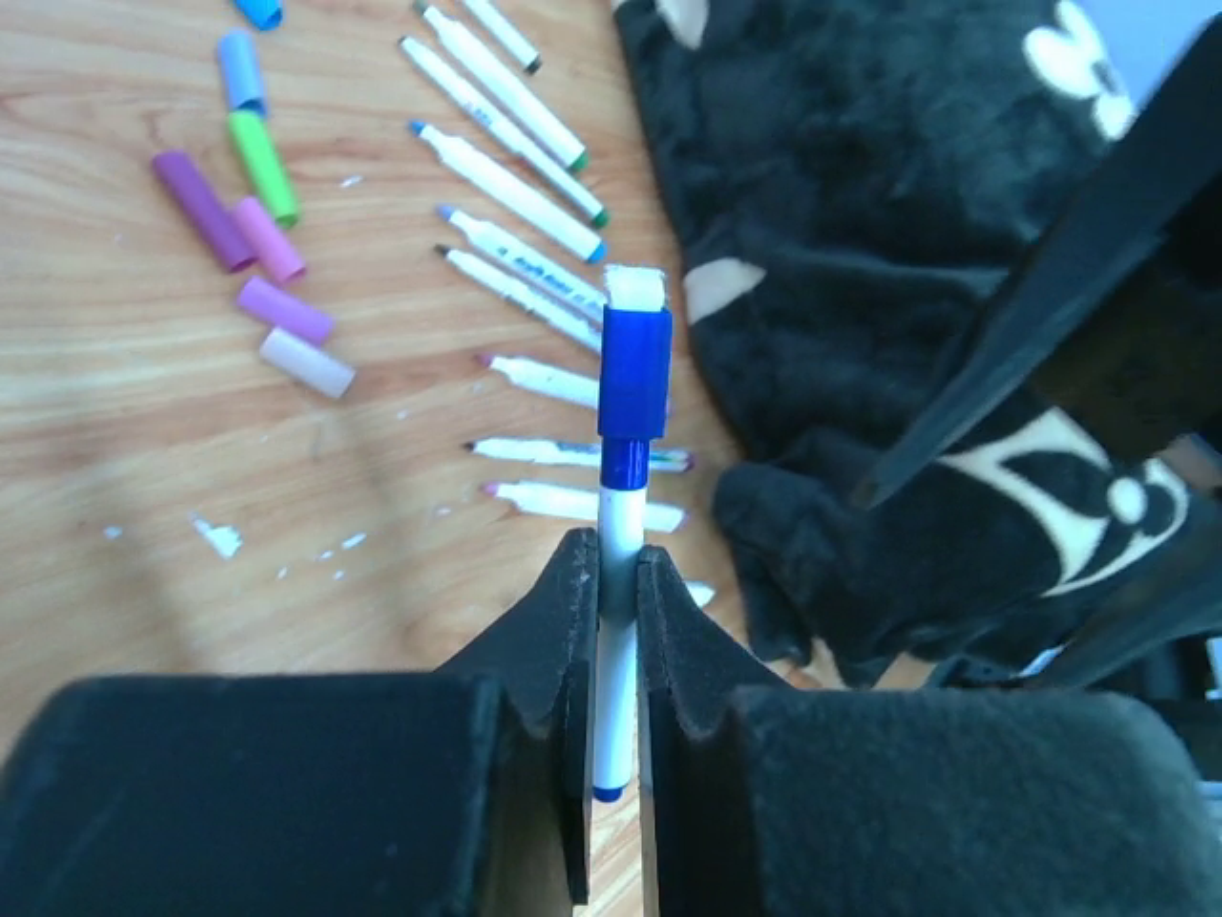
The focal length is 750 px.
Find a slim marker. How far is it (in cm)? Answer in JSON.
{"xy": [422, 56], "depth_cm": 35.0}
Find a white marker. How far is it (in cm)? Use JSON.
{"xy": [461, 42], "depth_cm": 36.9}
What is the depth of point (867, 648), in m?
0.348
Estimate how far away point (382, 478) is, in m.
0.271
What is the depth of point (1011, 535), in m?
0.313
